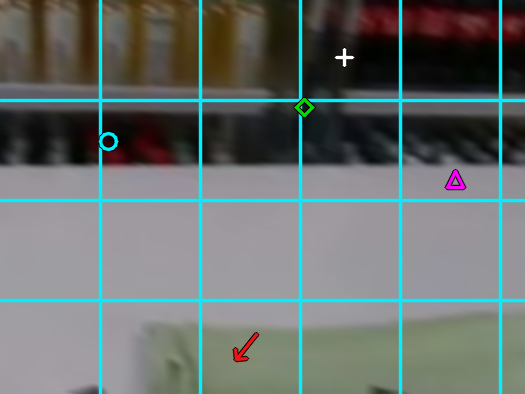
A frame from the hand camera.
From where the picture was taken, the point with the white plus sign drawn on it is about 40.3 inches away.
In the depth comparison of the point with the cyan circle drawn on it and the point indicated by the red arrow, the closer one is the point indicated by the red arrow.
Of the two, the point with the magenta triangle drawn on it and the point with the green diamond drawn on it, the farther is the point with the green diamond drawn on it.
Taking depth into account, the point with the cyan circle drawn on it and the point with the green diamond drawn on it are 13.7 inches apart.
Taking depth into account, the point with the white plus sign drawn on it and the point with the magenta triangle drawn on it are 16.2 inches apart.
